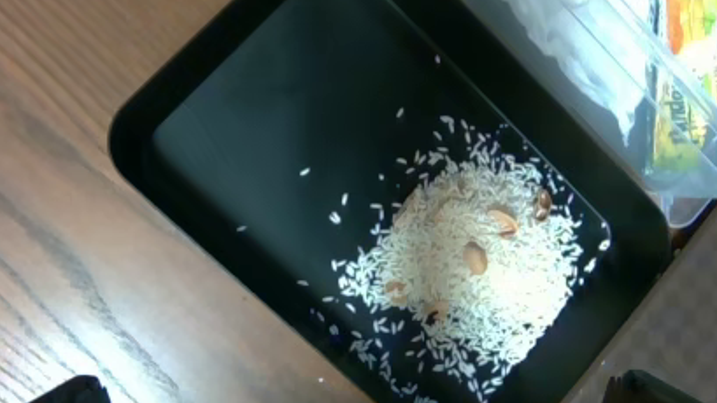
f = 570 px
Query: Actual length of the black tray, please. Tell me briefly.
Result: Best guess, 0.283 m.
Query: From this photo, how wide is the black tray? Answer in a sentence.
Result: I'd say 0.195 m.
